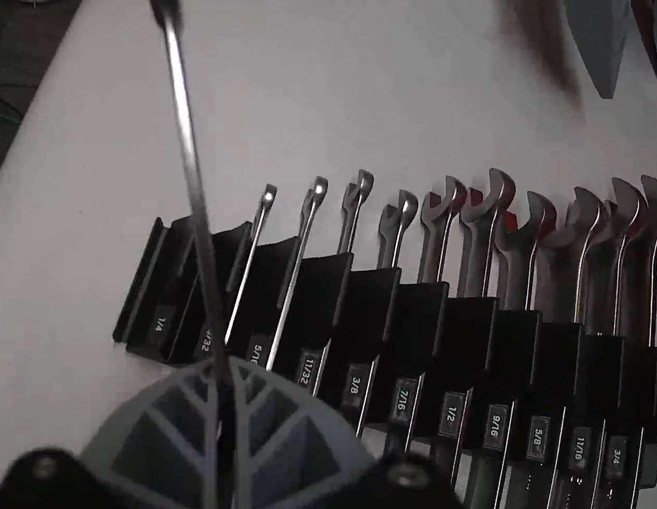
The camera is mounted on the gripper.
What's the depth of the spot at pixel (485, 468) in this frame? 205mm
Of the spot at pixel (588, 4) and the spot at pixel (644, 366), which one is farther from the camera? The spot at pixel (588, 4)
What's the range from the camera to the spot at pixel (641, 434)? 205mm
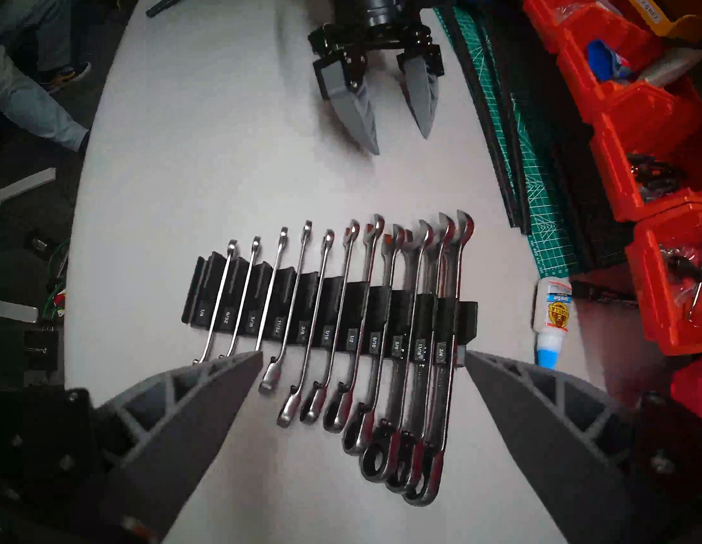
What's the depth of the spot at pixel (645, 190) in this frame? 249mm
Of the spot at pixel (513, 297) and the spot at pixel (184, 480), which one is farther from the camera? The spot at pixel (513, 297)
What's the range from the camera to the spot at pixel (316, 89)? 315mm
